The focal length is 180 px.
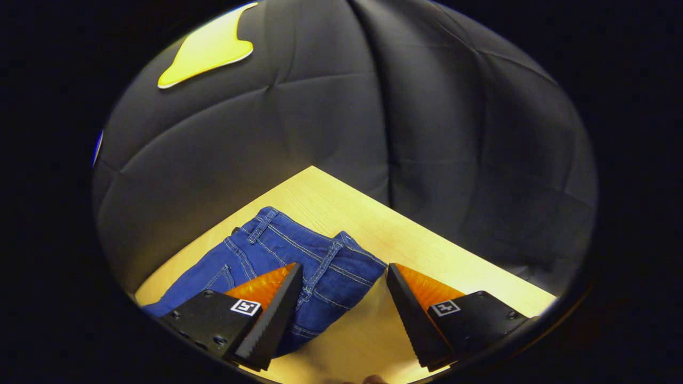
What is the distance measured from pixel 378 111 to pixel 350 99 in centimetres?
10.8

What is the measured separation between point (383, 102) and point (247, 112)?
347 millimetres

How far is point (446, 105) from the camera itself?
12.16 inches

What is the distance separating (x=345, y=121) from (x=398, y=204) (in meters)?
0.338

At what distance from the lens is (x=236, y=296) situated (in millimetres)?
71

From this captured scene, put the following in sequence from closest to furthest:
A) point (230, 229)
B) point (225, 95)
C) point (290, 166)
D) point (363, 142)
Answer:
point (225, 95), point (230, 229), point (290, 166), point (363, 142)

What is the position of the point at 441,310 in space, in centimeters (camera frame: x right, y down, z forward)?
(4.9, 6.4, 5.5)

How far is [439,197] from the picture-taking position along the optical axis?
1.451ft

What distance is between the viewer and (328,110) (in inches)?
12.49

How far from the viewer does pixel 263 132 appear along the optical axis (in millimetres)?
255

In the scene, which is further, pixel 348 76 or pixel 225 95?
pixel 348 76

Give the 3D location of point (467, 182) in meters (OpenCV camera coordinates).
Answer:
(0.342, -0.042, 0.375)

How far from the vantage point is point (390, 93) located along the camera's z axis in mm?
364

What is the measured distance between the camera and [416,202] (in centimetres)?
49.7

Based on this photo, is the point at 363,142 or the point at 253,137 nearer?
the point at 253,137

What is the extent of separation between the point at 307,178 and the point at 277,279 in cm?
23.8

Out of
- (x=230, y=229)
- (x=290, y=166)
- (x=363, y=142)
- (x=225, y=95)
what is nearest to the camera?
(x=225, y=95)

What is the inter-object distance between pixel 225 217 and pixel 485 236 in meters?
0.697

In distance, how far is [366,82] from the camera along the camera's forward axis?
32.1 centimetres

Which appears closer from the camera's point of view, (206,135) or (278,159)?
(206,135)

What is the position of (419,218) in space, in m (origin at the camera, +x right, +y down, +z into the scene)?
(0.253, 0.083, 0.519)

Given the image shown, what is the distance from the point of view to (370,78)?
320mm

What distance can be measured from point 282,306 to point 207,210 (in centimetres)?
27.1
